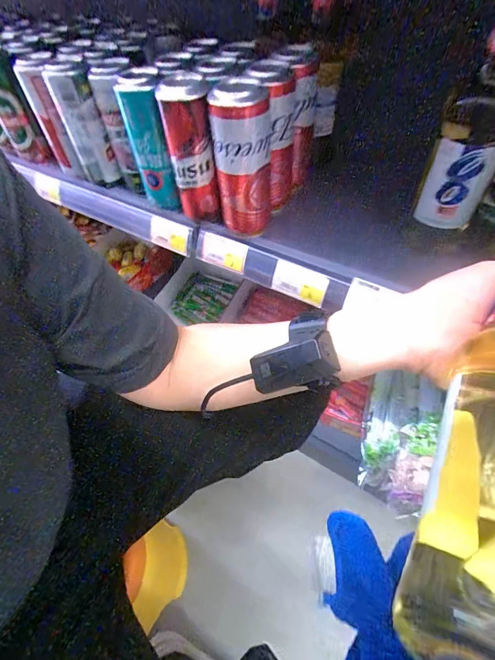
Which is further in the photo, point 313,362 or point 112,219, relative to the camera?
point 112,219

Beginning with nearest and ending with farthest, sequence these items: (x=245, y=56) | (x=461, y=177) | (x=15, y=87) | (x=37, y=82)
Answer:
1. (x=461, y=177)
2. (x=245, y=56)
3. (x=37, y=82)
4. (x=15, y=87)

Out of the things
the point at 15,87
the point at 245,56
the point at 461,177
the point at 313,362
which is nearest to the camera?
the point at 313,362

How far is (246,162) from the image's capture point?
355 millimetres

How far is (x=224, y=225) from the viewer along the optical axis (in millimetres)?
443

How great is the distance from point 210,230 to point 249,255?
70 millimetres

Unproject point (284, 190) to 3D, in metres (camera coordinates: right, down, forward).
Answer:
(0.052, -0.197, 0.468)

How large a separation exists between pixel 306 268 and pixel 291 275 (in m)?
0.022

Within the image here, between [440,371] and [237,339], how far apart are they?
0.180 meters

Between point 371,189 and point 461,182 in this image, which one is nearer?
point 461,182

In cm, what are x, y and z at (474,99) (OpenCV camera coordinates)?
(20.0, -20.2, 29.1)

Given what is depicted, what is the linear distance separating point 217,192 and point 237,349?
0.214m

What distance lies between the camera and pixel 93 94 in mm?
434

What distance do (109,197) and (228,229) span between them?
0.748ft

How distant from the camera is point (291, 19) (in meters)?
0.333

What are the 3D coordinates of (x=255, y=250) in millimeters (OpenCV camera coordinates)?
(11, -104, 435)

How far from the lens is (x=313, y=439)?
690 millimetres

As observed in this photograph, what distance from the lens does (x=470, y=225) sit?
390mm

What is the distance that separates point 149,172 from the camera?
44.3cm

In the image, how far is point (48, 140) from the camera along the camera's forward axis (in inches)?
20.86

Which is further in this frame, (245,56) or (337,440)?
(337,440)

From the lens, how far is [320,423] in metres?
0.675

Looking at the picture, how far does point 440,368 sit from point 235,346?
17.9cm
